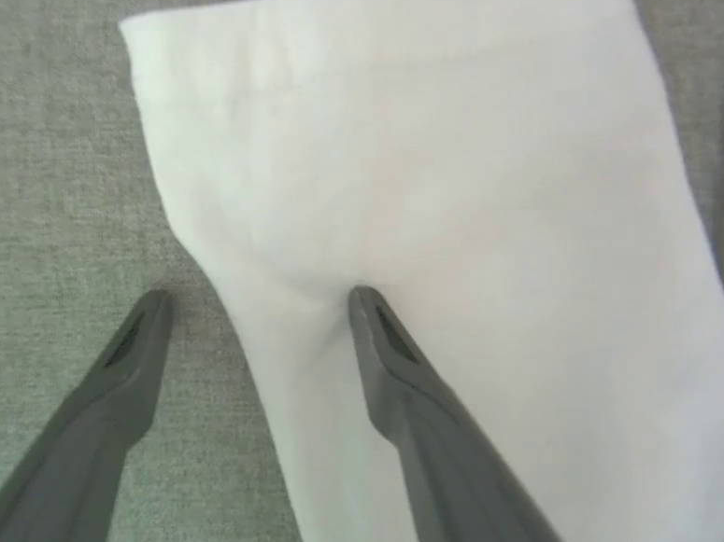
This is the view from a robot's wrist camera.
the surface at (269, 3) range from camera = 0.095 m
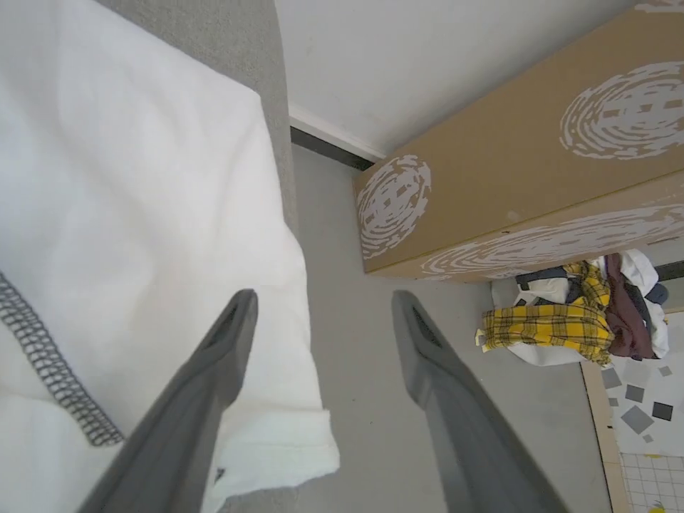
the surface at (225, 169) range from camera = 0.219 m
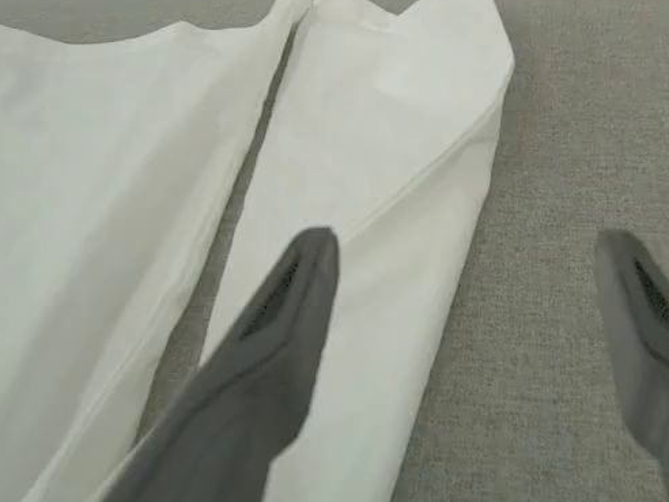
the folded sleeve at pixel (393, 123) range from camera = 0.269 m
